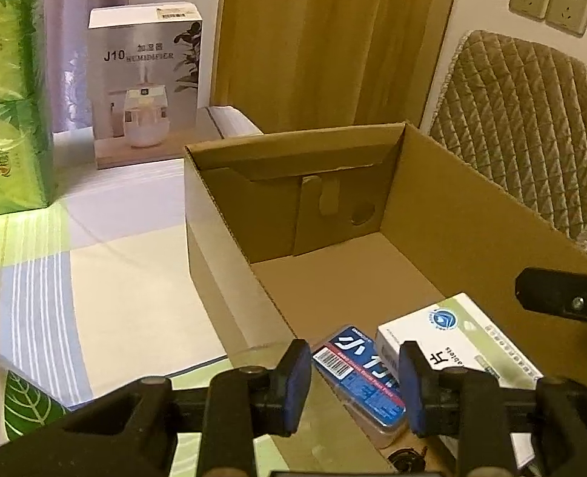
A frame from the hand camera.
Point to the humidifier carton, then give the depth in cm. (146, 85), 48.3 cm
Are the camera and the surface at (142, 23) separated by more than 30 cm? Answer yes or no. yes
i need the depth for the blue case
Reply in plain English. Maybe 28.7 cm.
